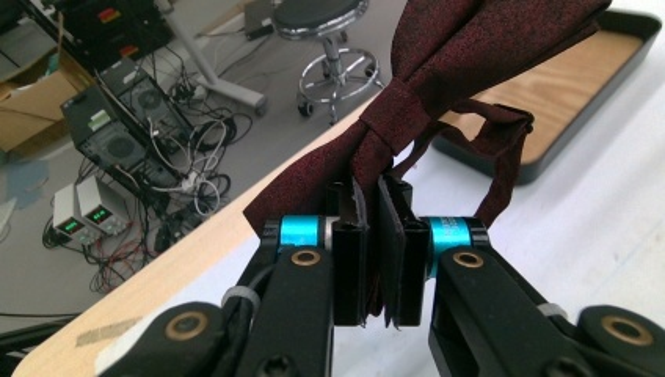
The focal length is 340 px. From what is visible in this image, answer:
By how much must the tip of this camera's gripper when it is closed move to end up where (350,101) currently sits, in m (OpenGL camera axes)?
(0.070, 0.356, -1.272)

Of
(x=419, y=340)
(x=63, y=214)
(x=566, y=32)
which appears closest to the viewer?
(x=566, y=32)

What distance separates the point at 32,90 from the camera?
68.17 inches

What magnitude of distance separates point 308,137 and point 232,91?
49.6cm

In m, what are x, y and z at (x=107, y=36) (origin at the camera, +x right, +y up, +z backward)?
(-1.429, 0.961, -2.153)

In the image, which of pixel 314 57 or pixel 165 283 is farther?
pixel 314 57

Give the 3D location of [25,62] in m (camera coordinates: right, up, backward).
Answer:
(-1.849, 0.758, -2.045)

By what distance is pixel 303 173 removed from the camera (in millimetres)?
110

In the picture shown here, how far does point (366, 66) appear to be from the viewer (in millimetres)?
1452

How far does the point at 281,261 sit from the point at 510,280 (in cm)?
4.4

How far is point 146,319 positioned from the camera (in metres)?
0.28

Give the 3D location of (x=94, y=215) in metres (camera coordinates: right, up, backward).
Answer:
(-0.878, -0.107, -1.254)

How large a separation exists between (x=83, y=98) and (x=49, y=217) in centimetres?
64.9

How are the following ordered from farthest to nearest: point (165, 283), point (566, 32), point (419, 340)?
point (165, 283) → point (419, 340) → point (566, 32)

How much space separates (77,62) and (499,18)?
106.35 inches

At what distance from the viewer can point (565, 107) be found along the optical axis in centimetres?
28.0

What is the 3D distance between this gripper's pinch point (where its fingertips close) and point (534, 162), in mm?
185

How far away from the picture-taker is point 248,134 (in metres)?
1.47

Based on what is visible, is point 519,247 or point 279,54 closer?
point 519,247

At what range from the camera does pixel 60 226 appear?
1.24m

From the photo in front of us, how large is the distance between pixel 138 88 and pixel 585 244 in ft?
4.88

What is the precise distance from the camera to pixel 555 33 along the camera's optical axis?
0.09 metres

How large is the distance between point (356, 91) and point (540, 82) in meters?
1.10

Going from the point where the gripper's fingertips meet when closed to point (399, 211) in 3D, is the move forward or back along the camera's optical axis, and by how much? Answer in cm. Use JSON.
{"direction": "back", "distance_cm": 2.5}

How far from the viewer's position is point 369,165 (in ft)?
0.34

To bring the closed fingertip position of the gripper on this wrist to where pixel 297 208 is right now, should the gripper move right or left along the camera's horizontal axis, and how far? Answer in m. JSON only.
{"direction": "left", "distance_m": 0.022}
